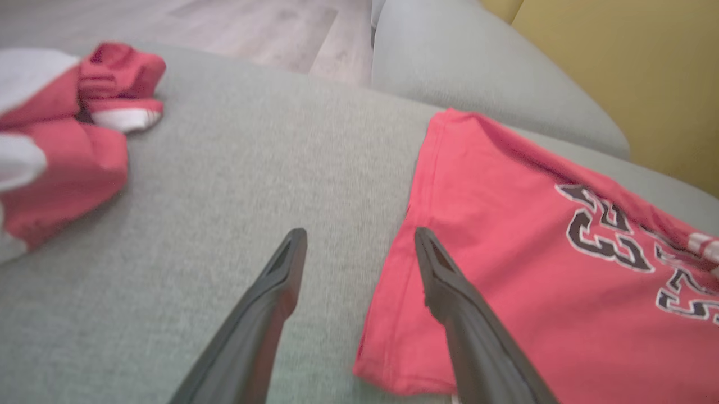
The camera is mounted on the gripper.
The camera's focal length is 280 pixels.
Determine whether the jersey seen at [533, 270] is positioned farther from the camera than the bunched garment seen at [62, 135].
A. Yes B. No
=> A
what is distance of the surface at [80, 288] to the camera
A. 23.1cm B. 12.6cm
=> B
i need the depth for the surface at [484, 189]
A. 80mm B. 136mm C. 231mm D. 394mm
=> C
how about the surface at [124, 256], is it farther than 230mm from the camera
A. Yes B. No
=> B
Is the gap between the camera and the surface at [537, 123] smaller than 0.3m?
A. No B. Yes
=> A
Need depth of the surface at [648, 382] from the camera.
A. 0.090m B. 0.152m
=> B
